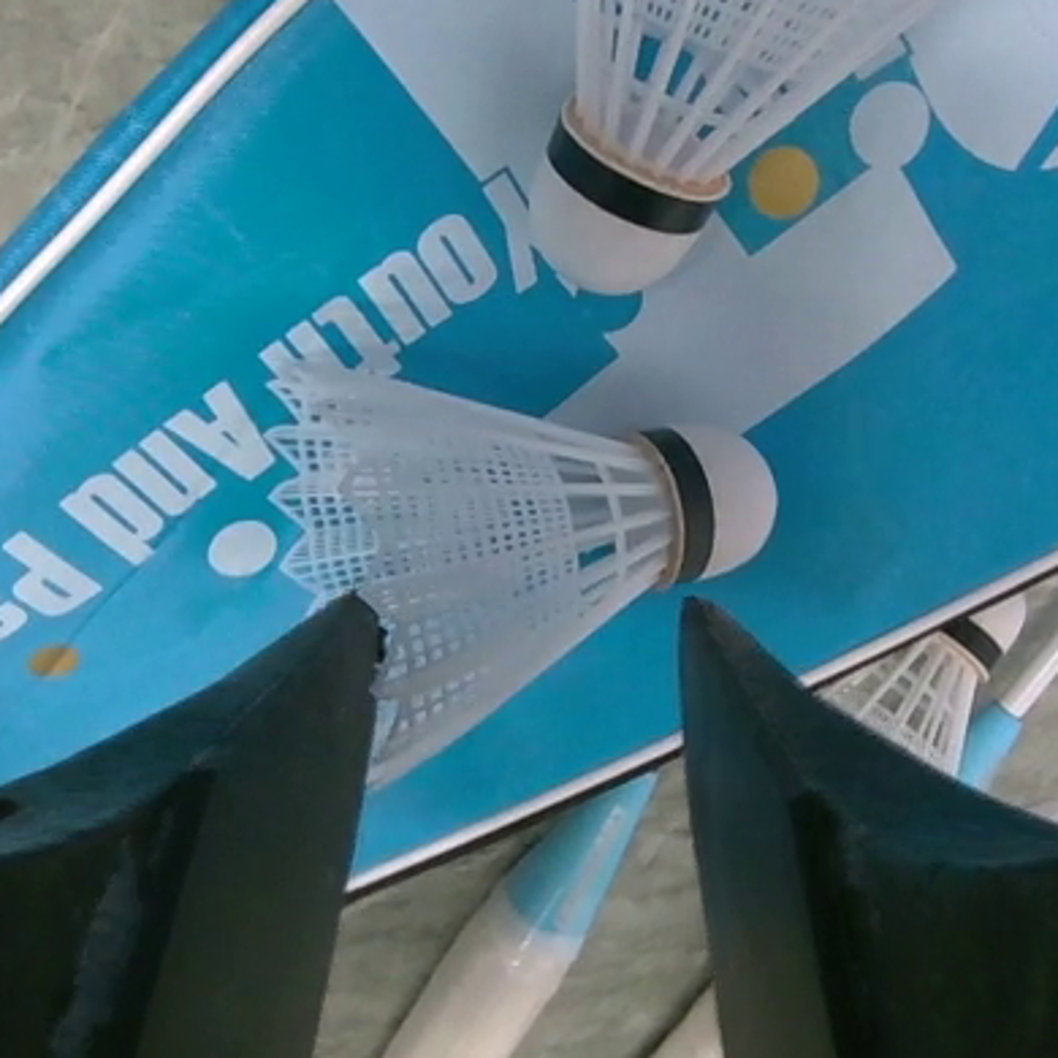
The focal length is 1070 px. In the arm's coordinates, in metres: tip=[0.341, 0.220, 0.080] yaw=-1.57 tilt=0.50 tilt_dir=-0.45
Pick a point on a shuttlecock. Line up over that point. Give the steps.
Shuttlecock: pixel (514, 524)
Spot straight below the gripper: (513, 599)
Error right in the image: about 0.001 m
Error up in the image: about 0.009 m
Image right, in the arm's axes = (cos(yaw), sin(yaw)) = (cos(-1.57), sin(-1.57)) = (0.001, -1.000)
Image up, in the arm's axes = (-sin(yaw), cos(yaw)) = (1.000, 0.001)
Move = error right * image right + error up * image up = 0.001 * (0.001, -1.000) + 0.009 * (1.000, 0.001) = (0.009, -0.001) m
Goal = tip + move = (0.341, 0.220) + (0.009, -0.001) = (0.350, 0.219) m
Distance to move = sqrt(0.009^2 + (-0.001)^2) = 0.009 m
Lined up before the move (within 0.02 m)? 0.009 < 0.02, so yes
